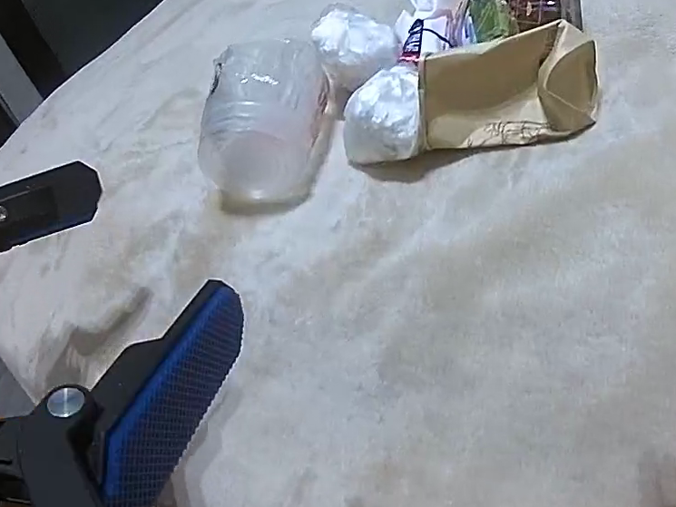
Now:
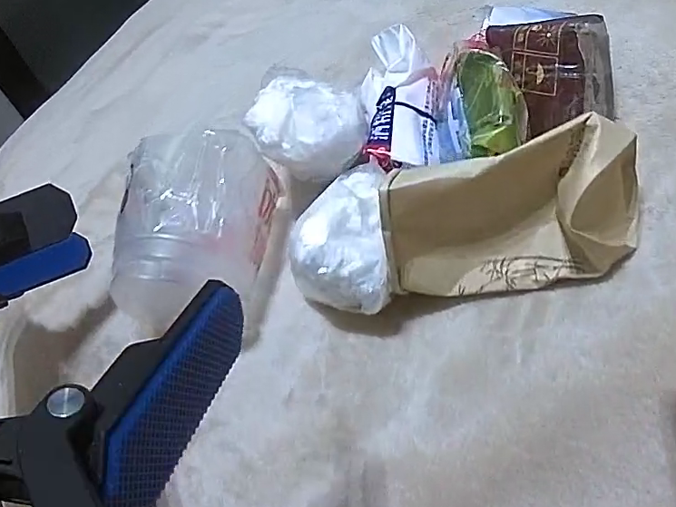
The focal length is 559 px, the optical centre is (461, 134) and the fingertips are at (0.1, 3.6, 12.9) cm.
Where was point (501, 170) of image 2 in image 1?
[500, 51]
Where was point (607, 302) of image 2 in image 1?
[573, 149]
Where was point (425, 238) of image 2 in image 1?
[446, 100]
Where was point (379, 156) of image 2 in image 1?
[412, 60]
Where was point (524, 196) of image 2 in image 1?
[516, 76]
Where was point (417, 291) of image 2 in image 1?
[438, 146]
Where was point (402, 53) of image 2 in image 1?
out of view
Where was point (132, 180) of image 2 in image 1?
[222, 71]
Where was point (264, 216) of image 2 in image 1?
[319, 109]
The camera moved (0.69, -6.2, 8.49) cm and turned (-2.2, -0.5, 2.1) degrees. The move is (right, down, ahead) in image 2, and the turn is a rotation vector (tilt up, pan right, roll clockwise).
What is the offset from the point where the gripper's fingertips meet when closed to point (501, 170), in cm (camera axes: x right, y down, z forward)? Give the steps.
Same point in image 1: (500, 51)
Lens distortion: small
Without the rotation = (500, 51) rotated by (2.2, 0.5, -2.1) degrees = (502, 27)
Disparity in y = 27 - 170 = -143 px
Pixels from centre = 27 - 134 = -107 px
Depth = (focal length · move down - pixels from centre · move ahead) / disparity = (559 · (-6.2) - (-107) · 8.49) / (-143) = (-3465.8 - (-908.43)) / (-143) = -2557.37 / (-143) = 17.9 cm
Right of the camera = (x - centre x) · depth / focal length = (501 - 461) · 17.9 / 559 = 1.3 cm
Down from the camera = (y - centre y) · depth / focal length = (170 - 134) · 17.9 / 559 = 1.2 cm
Offset = (right, down, depth) - fingertips = (1.3, 1.2, 17.9) - (0.1, 3.6, 12.9) = (1.2, -2.4, 5.0) cm
Is that point where the fingertips would close? no
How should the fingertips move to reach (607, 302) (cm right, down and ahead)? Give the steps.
Same point in image 1: (573, 149)
Lens distortion: small
Without the rotation = (573, 149) rotated by (2.2, 0.5, -2.1) degrees = (578, 123)
Disparity in y = 123 - 302 = -179 px
Pixels from centre = 123 - 134 = -11 px
Depth = (focal length · move down - pixels from centre · move ahead) / disparity = (559 · (-6.2) - (-11) · 8.49) / (-179) = (-3465.8 - (-93.39)) / (-179) = -3372.41 / (-179) = 18.8 cm
Right of the camera ≈ 5.2 cm
Down from the camera ≈ 6.0 cm
Offset = (right, down, depth) - fingertips = (5.2, 6.0, 18.8) - (0.1, 3.6, 12.9) = (5.1, 2.4, 5.9) cm
Is that point where the fingertips would close? no
